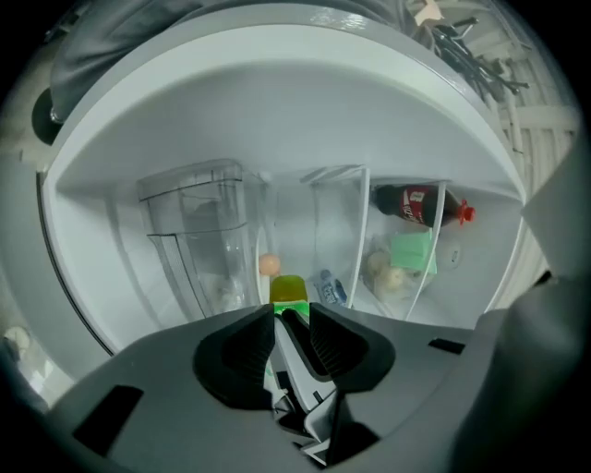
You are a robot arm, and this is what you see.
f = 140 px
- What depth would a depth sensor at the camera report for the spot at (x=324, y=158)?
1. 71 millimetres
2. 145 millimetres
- 2.
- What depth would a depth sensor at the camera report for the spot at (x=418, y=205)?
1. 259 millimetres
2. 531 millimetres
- 1.
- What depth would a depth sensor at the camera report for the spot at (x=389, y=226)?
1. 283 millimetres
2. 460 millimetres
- 2.
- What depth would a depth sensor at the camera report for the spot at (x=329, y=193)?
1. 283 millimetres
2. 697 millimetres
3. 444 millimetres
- 3.
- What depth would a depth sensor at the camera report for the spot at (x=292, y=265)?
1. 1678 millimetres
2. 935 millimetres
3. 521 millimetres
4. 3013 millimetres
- 3.
